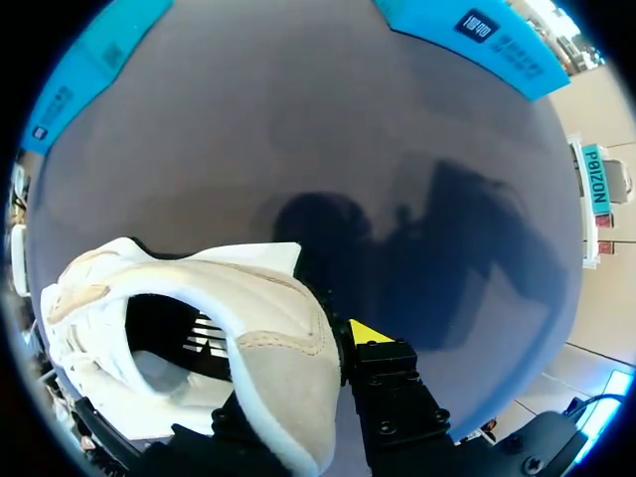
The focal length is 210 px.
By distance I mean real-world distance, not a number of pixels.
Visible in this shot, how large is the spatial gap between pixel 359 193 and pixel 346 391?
16.8cm

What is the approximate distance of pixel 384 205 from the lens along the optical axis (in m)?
0.15

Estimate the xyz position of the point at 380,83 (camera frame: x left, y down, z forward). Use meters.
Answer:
(-0.046, -0.152, 0.152)

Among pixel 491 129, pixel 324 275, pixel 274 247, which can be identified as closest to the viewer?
pixel 274 247

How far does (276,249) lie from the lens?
0.12 meters

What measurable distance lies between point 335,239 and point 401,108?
0.448ft

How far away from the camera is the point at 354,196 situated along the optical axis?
0.15 meters

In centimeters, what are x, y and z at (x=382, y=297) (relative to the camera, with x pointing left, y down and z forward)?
(-3.9, 4.1, 15.6)

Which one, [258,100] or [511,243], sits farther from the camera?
[511,243]

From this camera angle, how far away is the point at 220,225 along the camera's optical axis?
136 mm

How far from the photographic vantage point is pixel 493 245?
0.17 meters

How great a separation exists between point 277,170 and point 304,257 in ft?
0.22

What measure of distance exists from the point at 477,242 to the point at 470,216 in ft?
0.09

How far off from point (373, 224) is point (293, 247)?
63 millimetres

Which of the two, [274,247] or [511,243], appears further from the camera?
[511,243]

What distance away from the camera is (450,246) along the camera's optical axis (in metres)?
0.17

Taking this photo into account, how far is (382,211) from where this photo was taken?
154mm

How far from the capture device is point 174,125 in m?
0.12

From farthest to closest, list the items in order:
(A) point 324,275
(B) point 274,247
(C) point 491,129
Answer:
1. (C) point 491,129
2. (A) point 324,275
3. (B) point 274,247

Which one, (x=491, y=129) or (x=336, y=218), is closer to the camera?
(x=336, y=218)

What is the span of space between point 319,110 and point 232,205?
10.1 cm

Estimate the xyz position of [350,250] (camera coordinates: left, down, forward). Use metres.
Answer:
(-0.013, 0.005, 0.151)

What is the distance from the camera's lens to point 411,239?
0.521ft
